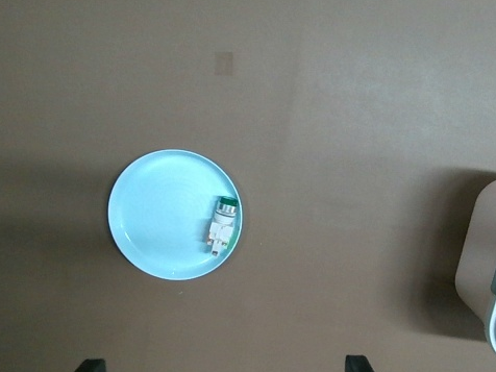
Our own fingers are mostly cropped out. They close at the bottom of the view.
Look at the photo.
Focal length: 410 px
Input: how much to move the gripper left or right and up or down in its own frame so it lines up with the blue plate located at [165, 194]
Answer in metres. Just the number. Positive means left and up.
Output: [+0.114, +0.054]
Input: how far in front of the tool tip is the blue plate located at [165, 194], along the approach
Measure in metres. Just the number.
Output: 0.410
